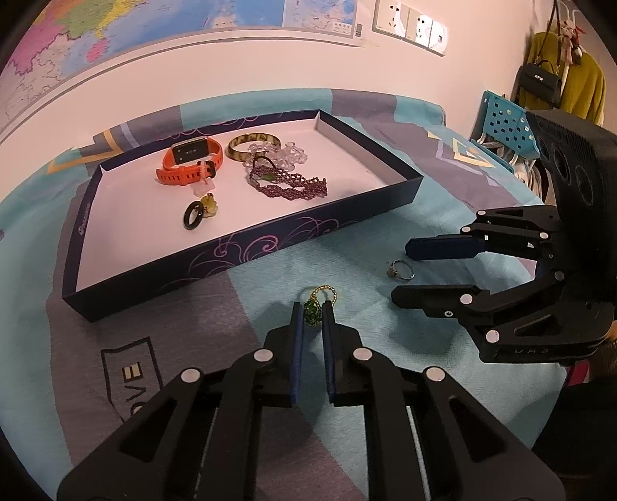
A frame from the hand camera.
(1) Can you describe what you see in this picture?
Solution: Two black grippers are over a teal and grey patterned cloth, near small pieces of jewellery and a shallow open box holding a watch with an orange strap and other accessories.
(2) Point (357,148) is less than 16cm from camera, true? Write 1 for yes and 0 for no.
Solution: 0
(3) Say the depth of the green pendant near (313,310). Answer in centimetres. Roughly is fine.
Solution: 13
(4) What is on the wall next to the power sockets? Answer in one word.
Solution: Map
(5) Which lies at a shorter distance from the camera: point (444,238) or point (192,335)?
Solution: point (192,335)
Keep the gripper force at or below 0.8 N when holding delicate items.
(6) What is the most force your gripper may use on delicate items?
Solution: The gripper force must not go above 0.8 N.
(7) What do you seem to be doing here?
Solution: I seem to be gathering small pieces of jewellery into a shallow box.
